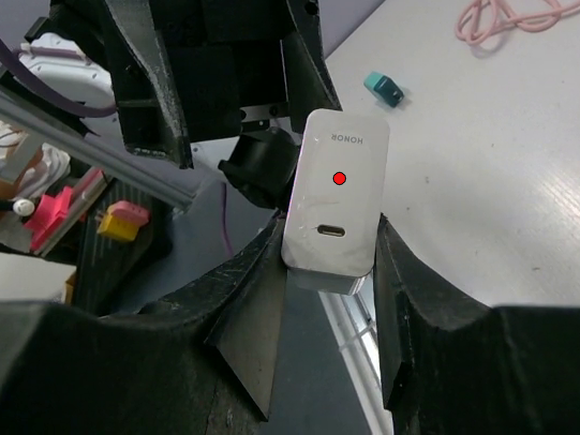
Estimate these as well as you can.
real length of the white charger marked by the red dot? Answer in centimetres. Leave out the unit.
6.0
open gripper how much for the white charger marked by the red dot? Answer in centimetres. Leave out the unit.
2.8
